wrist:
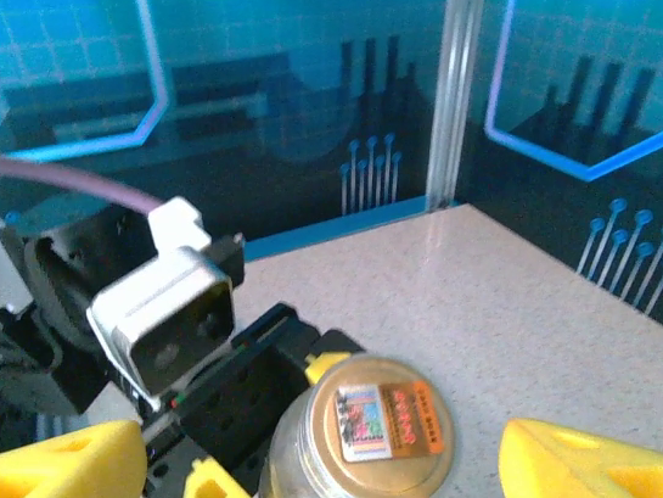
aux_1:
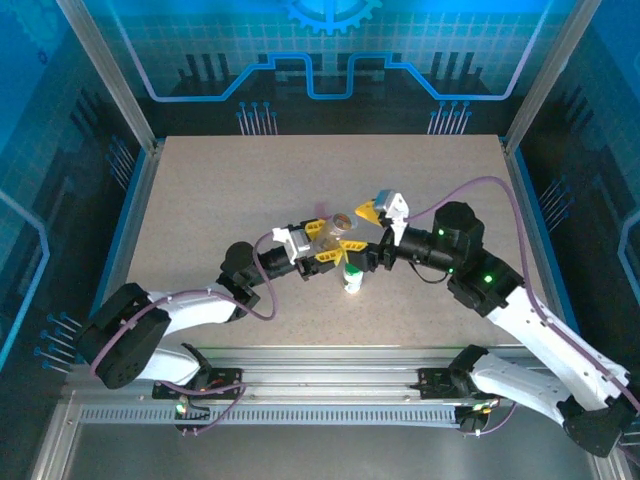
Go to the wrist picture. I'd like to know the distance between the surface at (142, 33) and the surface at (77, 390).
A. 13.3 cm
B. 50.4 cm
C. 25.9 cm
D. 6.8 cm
B
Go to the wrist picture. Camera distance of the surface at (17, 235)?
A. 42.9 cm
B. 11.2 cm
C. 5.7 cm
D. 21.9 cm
D
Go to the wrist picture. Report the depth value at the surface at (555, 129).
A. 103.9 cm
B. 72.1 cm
B
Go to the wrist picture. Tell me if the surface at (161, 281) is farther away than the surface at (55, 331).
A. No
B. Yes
A
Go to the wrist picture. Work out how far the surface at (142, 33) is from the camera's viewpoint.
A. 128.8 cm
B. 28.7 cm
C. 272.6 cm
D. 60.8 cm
D
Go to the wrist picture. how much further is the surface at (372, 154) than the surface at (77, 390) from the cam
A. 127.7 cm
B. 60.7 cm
B
